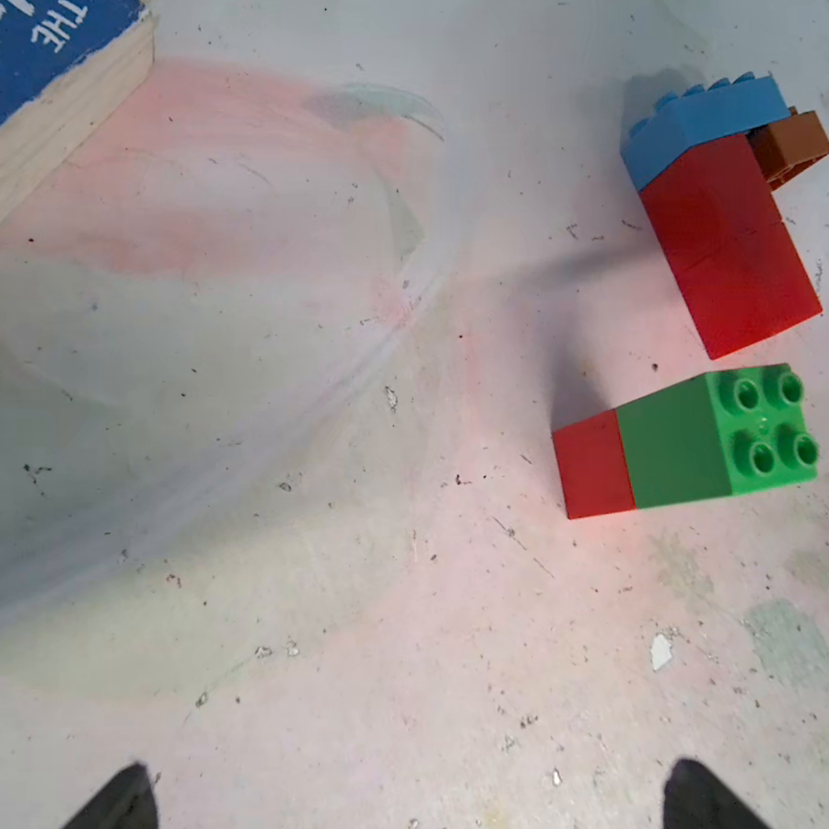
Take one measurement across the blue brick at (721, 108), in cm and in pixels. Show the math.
Actual size ≈ 7.1 cm
Endpoints: (624, 158), (774, 81)
Size in pixels = √((774 - 624)² + (158 - 81)²) = 169 px
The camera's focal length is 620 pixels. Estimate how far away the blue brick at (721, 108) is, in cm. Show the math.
Depth = focal length × actual size / size in pixels = 620 × 7.1 / 169 = 26.0 cm
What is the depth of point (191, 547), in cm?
19.1
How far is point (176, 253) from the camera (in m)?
0.205
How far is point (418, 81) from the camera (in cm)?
24.9
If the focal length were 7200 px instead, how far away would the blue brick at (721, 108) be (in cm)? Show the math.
Depth = focal length × actual size / size in pixels = 7200 × 7.1 / 169 = 302.5 cm
